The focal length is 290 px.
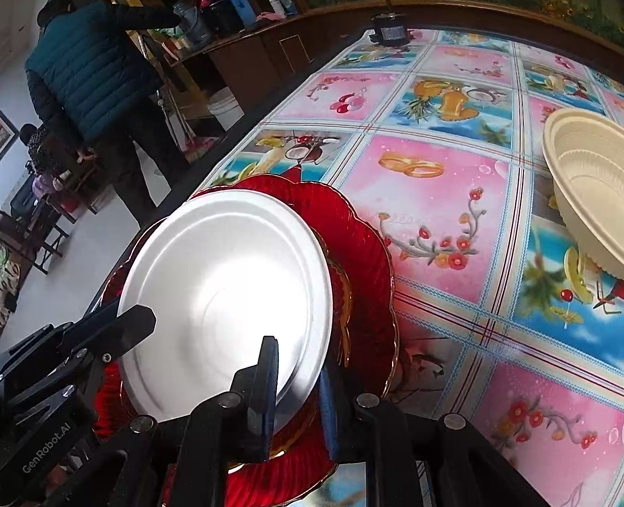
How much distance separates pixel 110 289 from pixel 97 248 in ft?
7.841

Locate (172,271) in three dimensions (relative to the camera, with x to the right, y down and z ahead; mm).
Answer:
(-86, 11, 163)

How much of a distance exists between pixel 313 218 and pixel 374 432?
0.115 meters

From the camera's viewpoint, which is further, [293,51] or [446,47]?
[293,51]

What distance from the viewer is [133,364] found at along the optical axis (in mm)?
134

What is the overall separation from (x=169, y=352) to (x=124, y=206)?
2.559 m

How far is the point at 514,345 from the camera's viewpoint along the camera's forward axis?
120 mm

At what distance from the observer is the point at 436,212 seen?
183 millimetres

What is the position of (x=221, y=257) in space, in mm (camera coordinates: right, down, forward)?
(-54, 2, 166)

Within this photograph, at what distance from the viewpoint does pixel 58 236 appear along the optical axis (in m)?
2.408

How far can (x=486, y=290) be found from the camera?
0.468ft

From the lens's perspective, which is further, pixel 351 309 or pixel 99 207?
pixel 99 207

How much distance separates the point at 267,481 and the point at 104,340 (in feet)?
0.335

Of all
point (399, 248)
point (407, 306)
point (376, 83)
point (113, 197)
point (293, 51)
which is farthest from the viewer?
point (113, 197)

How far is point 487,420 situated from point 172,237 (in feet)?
0.667

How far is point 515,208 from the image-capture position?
0.534ft

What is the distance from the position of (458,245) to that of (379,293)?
3.28 inches

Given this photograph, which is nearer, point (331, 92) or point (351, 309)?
point (351, 309)

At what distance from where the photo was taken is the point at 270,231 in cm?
14.0

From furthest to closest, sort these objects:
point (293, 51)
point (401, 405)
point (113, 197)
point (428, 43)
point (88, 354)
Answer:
point (113, 197) > point (293, 51) > point (428, 43) > point (401, 405) > point (88, 354)

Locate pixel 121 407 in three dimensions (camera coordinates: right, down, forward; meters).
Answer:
(-0.121, 0.098, 0.133)

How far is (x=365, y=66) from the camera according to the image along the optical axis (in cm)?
35.3

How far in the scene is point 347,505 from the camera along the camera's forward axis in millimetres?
101
